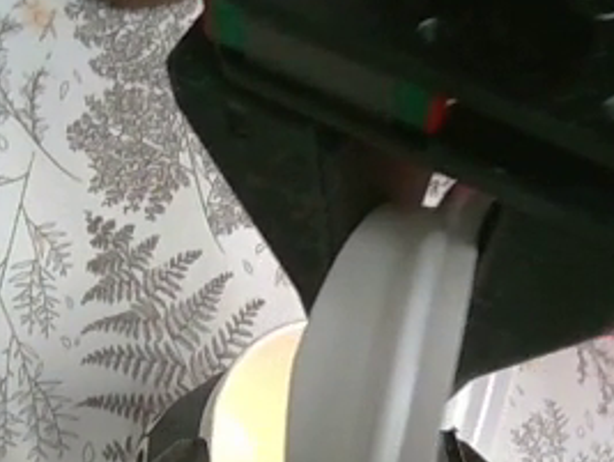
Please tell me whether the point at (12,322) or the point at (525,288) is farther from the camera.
The point at (12,322) is further away.

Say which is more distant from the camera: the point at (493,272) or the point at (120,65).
It's the point at (120,65).

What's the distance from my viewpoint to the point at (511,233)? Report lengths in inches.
The depth is 4.3in.

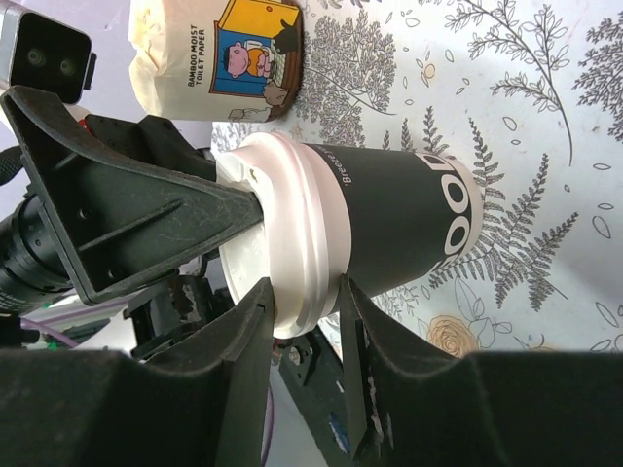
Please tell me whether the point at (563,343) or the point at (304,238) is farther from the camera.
The point at (563,343) is further away.

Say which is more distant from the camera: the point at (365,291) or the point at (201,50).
It's the point at (201,50).

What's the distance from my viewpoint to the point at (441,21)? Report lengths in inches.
The depth is 7.8in.

